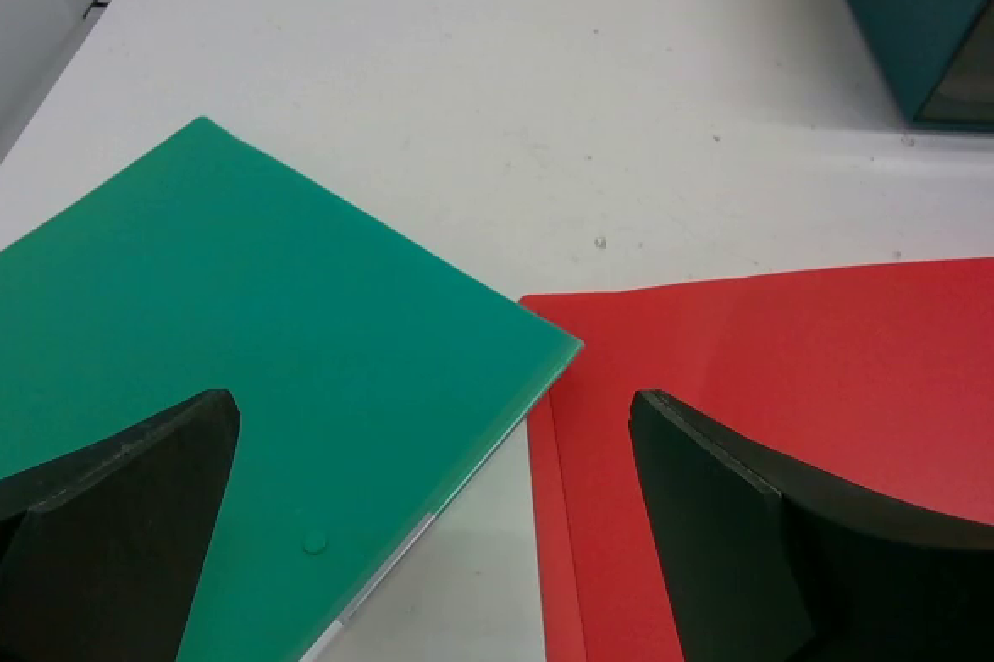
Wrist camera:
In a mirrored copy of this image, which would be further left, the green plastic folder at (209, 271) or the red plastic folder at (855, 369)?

the red plastic folder

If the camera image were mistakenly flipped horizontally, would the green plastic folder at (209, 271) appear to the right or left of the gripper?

right

